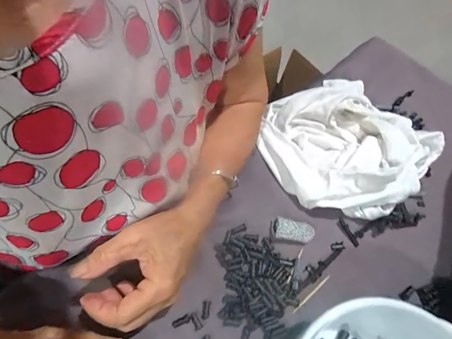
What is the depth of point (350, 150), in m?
0.311
